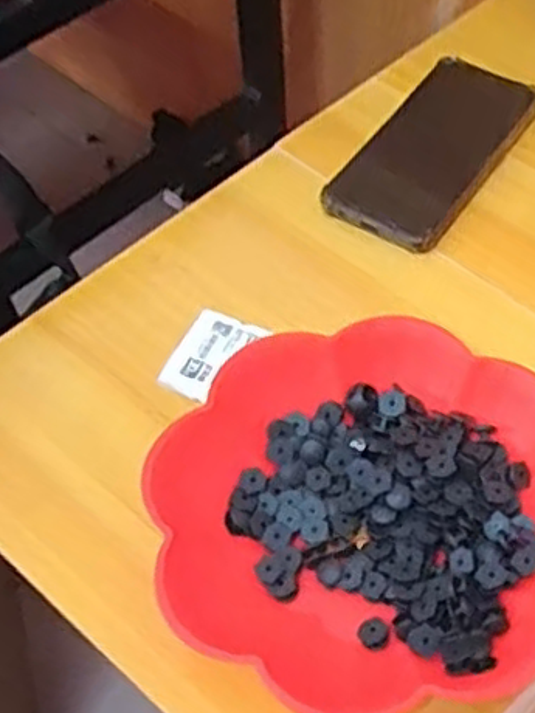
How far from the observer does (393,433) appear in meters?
0.44

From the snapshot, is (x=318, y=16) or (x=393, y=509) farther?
(x=318, y=16)

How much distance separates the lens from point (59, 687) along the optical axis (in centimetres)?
84.4

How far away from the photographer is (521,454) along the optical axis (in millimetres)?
427

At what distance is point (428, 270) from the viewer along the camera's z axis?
543 millimetres

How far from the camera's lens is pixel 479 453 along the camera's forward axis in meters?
0.43

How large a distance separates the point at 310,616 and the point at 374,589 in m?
0.03

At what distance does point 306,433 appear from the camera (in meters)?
0.45

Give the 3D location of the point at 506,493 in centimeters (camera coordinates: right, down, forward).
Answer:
(11.2, 6.4, 40.5)

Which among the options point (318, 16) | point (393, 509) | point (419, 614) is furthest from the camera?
point (318, 16)

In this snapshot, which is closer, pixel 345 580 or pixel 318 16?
pixel 345 580

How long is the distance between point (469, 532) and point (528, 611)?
0.154 ft

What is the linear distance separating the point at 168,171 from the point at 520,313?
0.52 meters

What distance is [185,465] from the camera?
42.6cm

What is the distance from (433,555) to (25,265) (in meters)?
0.56

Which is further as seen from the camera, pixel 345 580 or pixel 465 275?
pixel 465 275

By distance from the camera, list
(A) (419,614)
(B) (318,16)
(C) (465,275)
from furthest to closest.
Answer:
(B) (318,16), (C) (465,275), (A) (419,614)

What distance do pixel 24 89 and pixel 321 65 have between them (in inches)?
21.50

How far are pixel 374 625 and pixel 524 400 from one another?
0.440 feet

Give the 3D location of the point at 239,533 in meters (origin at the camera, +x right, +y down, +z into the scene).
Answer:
(-0.013, 0.087, 0.428)

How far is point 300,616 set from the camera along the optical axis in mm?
405

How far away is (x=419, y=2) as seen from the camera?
917mm

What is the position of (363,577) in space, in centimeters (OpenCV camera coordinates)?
(4.5, 10.4, 40.5)
